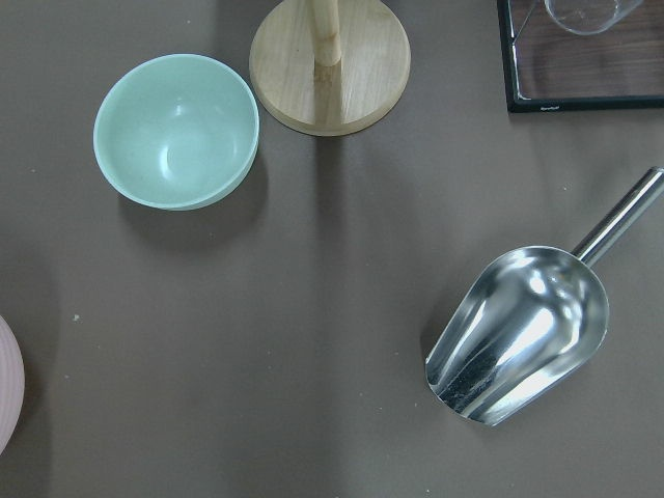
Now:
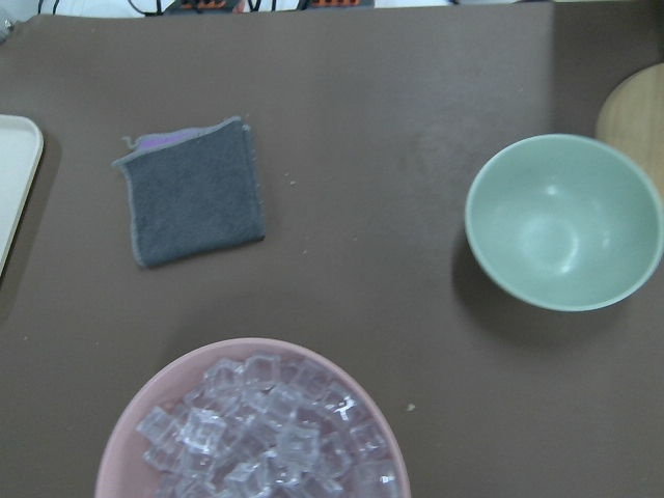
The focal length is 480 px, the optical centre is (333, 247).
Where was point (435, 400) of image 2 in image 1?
[100, 308]
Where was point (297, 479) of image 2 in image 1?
out of view
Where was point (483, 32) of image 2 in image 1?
out of view
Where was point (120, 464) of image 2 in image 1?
out of view
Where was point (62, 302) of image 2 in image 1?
out of view
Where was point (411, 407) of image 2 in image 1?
[76, 317]
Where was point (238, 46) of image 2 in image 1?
out of view
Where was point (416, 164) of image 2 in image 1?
[92, 97]
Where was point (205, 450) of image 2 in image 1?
out of view
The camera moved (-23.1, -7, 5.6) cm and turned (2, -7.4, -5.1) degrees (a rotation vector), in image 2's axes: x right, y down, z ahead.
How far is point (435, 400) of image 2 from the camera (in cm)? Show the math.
In image 1: (100, 308)
Lens distortion: small
Corrected for the turn = (100, 308) rotated by (-2, 7.4, 5.1) degrees = (167, 304)
Parallax in x = 167 - 435 = -268 px
Pixels from centre = 167 - 333 = -166 px
Depth = (focal length × move right - pixels from centre × move ahead) / parallax = (480 × (-23.1) - (-166) × 5.6) / (-268) = (-11088 - (-929.6)) / (-268) = -10158.4 / (-268) = 37.9 cm
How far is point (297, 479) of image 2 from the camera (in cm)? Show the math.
In image 1: out of view, so can't triangulate
Depth by eye ≈ 32.6 cm
